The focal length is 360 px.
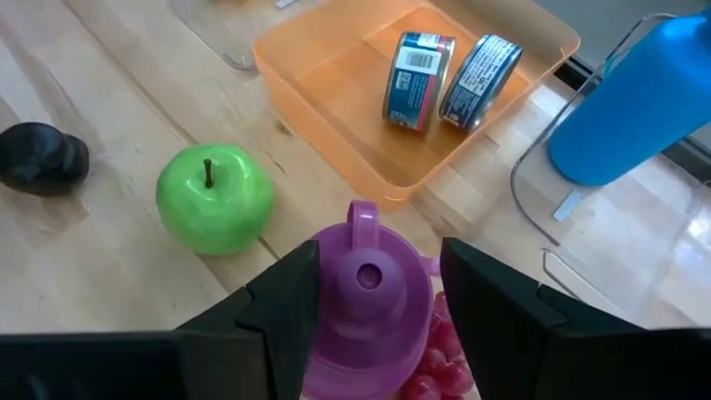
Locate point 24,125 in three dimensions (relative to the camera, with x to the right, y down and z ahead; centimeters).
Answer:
(-24.4, -5.3, 26.6)

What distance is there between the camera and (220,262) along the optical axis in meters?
0.29

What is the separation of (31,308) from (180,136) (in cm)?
17.2

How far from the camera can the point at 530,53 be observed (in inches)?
15.13

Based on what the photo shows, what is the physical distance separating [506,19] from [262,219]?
33.5cm

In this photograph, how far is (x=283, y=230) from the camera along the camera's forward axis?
303 millimetres

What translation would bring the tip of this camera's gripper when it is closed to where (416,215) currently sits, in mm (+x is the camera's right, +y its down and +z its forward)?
(44, -3, 210)

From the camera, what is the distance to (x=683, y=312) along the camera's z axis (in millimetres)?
299

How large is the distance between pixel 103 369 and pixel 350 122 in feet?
1.09

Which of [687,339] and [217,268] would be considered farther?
[217,268]

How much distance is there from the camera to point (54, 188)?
0.28m

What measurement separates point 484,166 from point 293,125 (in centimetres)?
18.6

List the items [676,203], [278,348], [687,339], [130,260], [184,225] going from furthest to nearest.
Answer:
[676,203] → [130,260] → [184,225] → [278,348] → [687,339]

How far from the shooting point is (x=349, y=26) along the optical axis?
369mm

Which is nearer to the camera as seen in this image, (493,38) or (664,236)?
(493,38)

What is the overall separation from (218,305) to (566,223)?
1.116ft

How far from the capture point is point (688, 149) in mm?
353

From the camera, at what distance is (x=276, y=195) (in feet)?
1.03

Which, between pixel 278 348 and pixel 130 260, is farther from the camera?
pixel 130 260

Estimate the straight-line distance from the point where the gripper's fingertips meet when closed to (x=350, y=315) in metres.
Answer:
0.02

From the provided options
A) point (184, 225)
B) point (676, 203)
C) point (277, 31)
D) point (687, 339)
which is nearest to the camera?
point (687, 339)

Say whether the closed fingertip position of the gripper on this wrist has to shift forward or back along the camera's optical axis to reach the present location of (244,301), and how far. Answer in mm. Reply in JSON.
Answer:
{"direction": "back", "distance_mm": 42}

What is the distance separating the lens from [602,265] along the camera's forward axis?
312mm

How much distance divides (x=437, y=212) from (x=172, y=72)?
294 millimetres

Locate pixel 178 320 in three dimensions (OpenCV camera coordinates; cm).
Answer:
(-13.0, 9.2, 26.7)

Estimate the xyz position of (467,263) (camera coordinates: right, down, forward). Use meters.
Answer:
(0.027, 0.016, 0.086)

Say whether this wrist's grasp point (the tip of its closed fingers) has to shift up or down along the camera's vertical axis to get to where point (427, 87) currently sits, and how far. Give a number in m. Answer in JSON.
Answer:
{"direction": "up", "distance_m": 0.106}
